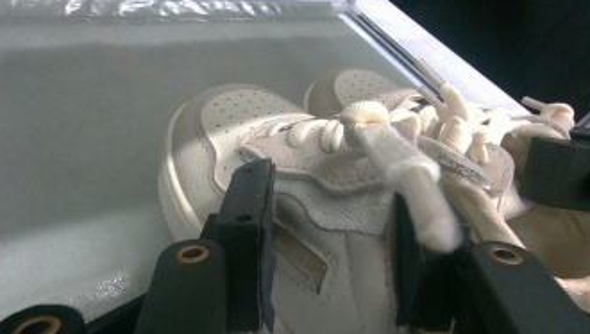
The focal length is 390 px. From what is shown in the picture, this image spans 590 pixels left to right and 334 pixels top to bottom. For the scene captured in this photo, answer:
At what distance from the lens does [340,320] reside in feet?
0.299

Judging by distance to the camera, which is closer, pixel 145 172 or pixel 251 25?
pixel 145 172

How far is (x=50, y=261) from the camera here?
6.02 inches

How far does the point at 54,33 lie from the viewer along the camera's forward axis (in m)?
0.254

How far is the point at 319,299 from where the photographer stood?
9.5 centimetres

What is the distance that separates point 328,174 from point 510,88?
1.282 m

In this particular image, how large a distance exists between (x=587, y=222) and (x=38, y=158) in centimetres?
22.6

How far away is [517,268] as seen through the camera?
6.7 centimetres

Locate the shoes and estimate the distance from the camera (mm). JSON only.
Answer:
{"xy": [286, 170], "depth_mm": 111}

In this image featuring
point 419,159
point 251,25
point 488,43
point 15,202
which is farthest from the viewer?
point 488,43

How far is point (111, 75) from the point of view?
243mm

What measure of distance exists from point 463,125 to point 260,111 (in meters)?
0.072

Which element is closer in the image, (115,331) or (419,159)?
(115,331)

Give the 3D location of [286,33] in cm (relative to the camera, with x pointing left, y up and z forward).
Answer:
(0.8, 12.1, 35.6)

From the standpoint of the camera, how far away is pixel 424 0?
4.506ft

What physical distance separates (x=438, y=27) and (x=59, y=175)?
139.3cm

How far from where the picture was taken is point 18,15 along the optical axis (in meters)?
0.255

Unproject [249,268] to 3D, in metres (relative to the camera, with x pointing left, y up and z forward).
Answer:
(0.009, -0.020, 0.077)
